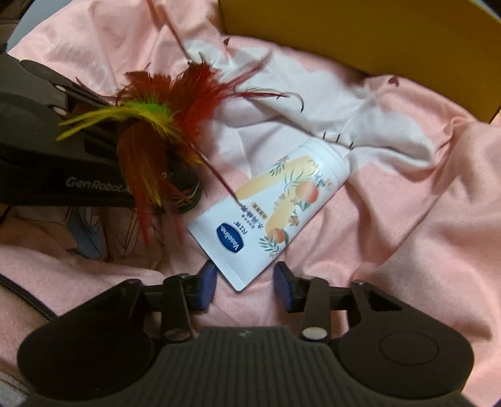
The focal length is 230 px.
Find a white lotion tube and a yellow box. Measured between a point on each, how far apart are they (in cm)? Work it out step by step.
White lotion tube: pixel (275, 213), depth ≈ 13.7 cm
Yellow box: pixel (375, 34), depth ≈ 12.8 cm
Gap in the image plane ≈ 17.0 cm
Depth gap = 13.7 − 12.8 = 0.9 cm
Distance = √(gap in the image plane² + depth gap²) = √(17.0² + 0.9²) = 17.0 cm
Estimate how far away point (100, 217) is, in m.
0.150
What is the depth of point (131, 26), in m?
0.157
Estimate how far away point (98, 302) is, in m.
0.066
